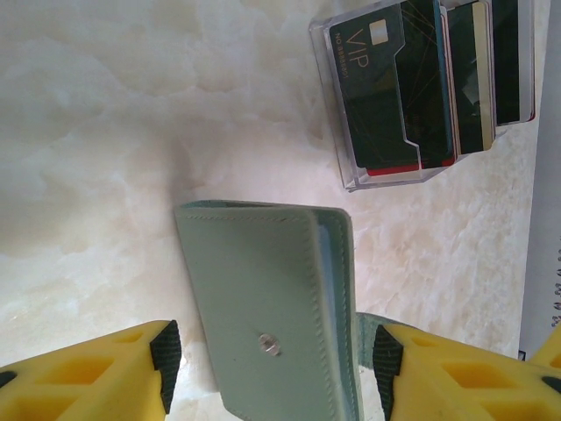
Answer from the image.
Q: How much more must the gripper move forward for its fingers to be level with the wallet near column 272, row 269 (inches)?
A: 1.3 inches
